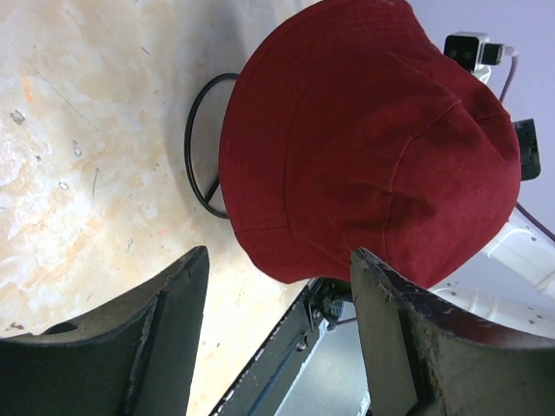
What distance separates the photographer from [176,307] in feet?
0.340

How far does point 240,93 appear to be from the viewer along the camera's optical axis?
0.268m

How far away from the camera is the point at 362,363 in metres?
0.889

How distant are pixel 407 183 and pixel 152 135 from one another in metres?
0.193

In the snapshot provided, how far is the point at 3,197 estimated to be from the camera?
209 mm

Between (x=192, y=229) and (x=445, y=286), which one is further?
(x=445, y=286)

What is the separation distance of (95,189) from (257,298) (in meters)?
0.257

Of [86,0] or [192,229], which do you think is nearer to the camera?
[86,0]

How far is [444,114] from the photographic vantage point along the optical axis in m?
0.222

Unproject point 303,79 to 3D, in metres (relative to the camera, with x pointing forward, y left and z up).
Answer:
(0.250, -0.017, 0.085)

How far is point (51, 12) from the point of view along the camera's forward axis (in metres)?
0.218

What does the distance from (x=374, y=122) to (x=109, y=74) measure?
17.9 centimetres

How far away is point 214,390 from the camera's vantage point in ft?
1.335

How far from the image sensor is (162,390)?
0.305 feet

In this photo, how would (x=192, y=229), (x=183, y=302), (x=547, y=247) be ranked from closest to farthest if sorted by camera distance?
1. (x=183, y=302)
2. (x=192, y=229)
3. (x=547, y=247)

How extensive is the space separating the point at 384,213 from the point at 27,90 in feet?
0.719

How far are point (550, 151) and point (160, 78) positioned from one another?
27.49 inches

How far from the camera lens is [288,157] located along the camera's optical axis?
0.826 ft

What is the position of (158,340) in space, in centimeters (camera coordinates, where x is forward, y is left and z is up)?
(9.0, 2.9, -3.2)

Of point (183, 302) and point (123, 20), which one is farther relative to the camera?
point (123, 20)

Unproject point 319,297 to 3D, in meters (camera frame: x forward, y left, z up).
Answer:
(0.604, -0.066, -0.144)

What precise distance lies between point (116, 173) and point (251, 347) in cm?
28.8

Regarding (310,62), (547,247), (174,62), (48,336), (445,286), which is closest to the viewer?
(48,336)
